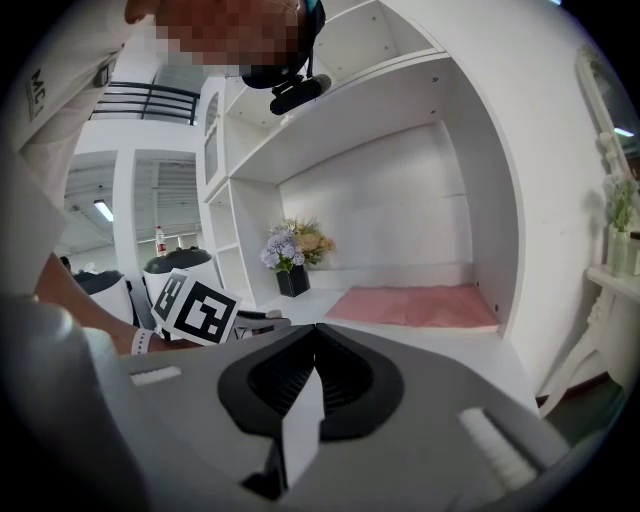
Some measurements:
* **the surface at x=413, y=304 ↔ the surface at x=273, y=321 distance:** 316 mm.
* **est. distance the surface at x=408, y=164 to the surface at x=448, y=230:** 222 mm.
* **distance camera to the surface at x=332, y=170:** 505 mm.
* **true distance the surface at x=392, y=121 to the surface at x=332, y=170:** 255 mm.
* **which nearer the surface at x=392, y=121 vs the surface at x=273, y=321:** The surface at x=273, y=321.
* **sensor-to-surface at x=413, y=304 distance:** 320 mm.
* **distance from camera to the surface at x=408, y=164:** 368 mm.
